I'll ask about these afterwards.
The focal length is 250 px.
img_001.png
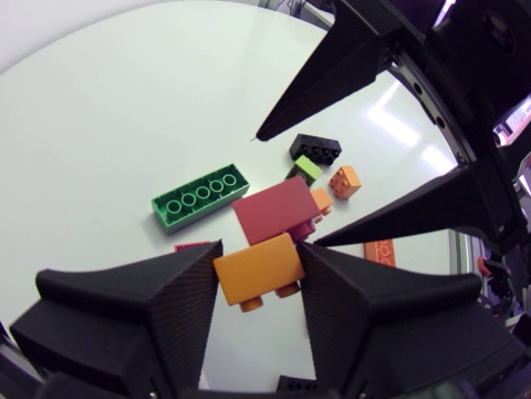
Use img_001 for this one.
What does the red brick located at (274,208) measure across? 1.8 cm
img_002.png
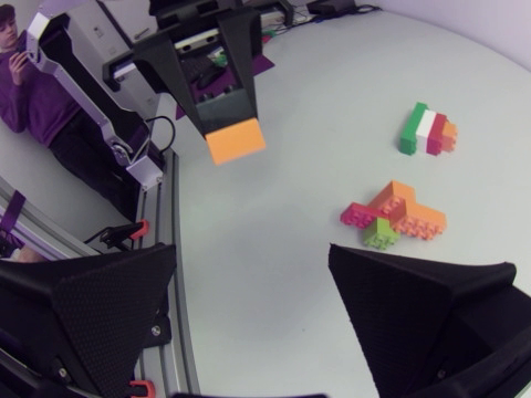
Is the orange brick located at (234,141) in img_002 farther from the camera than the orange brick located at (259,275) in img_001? yep
